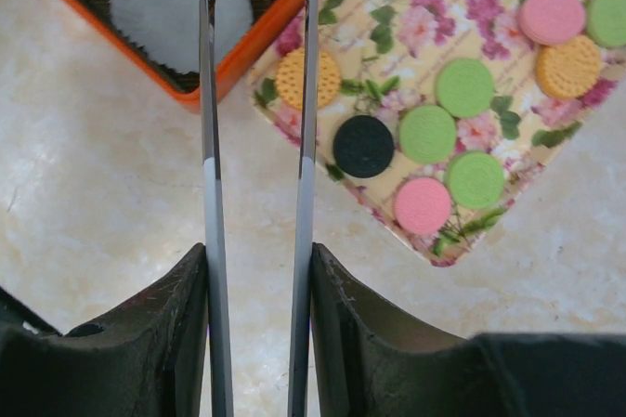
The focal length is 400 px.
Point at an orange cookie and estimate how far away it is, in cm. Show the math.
Pixel: (567, 61)
Edges: (537, 79), (601, 58)
Size in pixels = sqrt((601 - 537)^2 + (79 - 58)^2) = 67 px
Actual size ≈ 5.0 cm
Distance = focal length * actual size / size in pixels = 400 * 5.0 / 67 = 29.9 cm
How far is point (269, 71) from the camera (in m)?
0.302
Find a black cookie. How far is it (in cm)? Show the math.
Pixel: (364, 138)
Edges: (341, 125), (385, 169)
Size in pixels = sqrt((385 - 341)^2 + (169 - 125)^2) = 62 px
Actual size ≈ 4.6 cm
Distance = focal length * actual size / size in pixels = 400 * 4.6 / 62 = 29.7 cm
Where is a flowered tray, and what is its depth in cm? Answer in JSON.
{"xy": [410, 19], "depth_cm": 30.4}
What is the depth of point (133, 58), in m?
0.248
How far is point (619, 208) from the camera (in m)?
0.323
